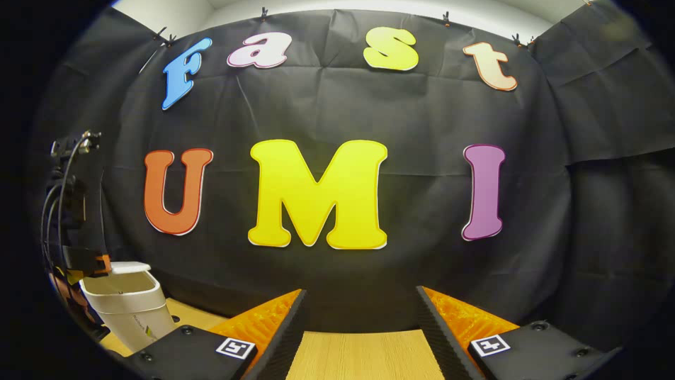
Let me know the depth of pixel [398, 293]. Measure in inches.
Roughly 20.7 in from the viewpoint.
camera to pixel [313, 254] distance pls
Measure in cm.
The camera is 51.8 cm from pixel [313, 254].
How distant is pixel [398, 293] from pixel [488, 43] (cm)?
They're about 105.7 cm apart.
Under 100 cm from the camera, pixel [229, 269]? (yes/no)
yes
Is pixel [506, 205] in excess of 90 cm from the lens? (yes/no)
no
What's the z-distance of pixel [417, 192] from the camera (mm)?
Roughly 508 mm.
